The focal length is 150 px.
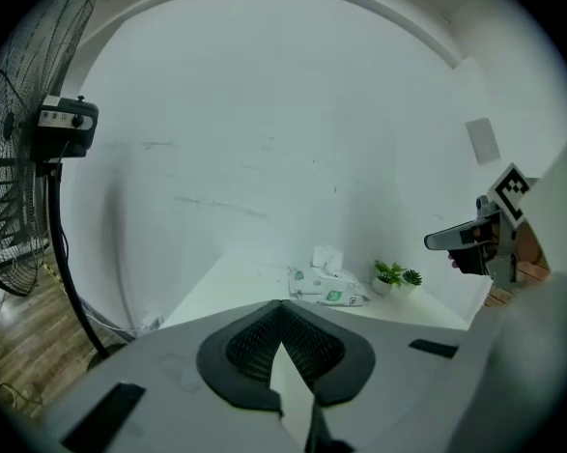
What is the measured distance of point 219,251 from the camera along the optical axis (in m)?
0.385

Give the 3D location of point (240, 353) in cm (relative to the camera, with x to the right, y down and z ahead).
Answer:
(-2.2, 6.6, 5.9)

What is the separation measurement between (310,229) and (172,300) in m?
0.529

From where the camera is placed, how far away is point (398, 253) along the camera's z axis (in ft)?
1.389

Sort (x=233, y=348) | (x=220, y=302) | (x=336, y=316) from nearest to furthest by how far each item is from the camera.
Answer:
(x=233, y=348) < (x=336, y=316) < (x=220, y=302)

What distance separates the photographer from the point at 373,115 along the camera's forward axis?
34.6 centimetres

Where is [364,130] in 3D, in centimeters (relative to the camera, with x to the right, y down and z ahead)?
(23.8, -28.0, 35.5)

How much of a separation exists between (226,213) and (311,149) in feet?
0.930

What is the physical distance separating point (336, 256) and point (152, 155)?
24.34 inches

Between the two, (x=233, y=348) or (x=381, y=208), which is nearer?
(x=233, y=348)

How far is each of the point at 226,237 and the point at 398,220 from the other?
1.737 feet

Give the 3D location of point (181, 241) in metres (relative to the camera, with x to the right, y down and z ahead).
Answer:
(-0.302, 0.045, 0.373)

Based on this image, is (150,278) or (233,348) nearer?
(233,348)

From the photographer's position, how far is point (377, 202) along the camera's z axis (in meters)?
0.392

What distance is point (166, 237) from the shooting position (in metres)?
0.367

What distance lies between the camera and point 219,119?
0.327 metres

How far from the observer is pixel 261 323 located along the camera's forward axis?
0.257 ft

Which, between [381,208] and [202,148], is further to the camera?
[381,208]

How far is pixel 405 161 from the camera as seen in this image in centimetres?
37.6

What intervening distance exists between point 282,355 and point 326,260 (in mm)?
252

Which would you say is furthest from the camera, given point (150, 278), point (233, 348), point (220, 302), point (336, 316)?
point (150, 278)

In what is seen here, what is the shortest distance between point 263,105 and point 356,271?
55.6 centimetres

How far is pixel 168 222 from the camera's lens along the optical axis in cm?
36.1
